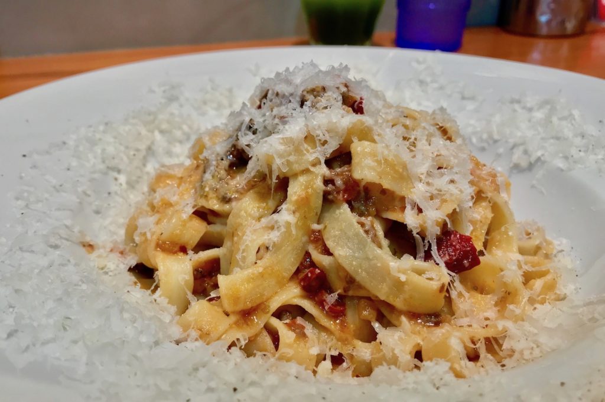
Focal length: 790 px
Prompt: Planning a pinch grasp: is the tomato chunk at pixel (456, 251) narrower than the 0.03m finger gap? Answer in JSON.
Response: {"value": true}

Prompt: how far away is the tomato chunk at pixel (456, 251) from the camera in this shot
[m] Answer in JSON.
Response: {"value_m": 0.227}

